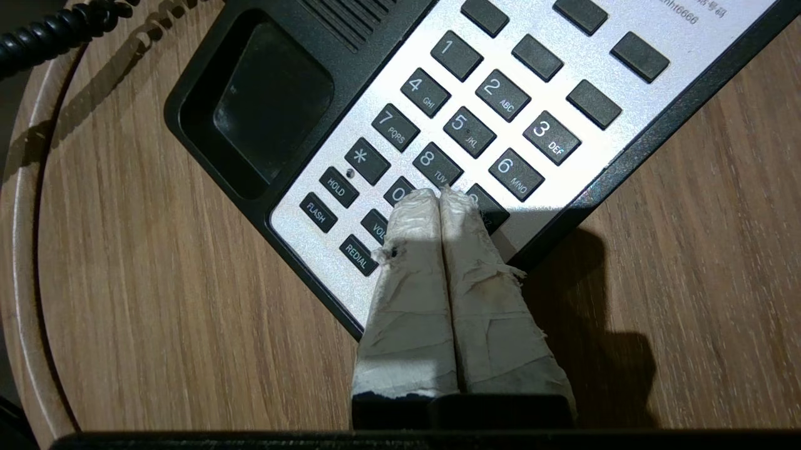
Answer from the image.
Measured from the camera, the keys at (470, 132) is 132 mm away.
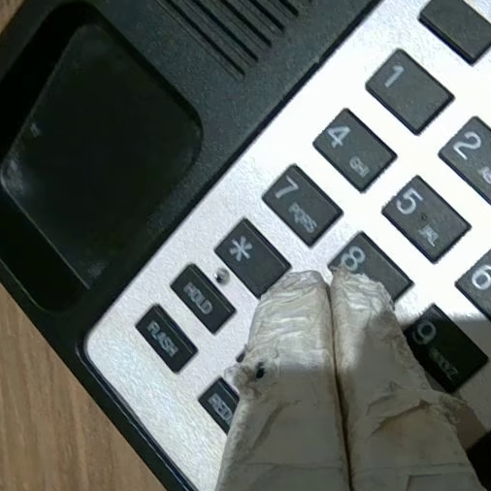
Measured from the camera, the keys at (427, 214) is 121 mm away.
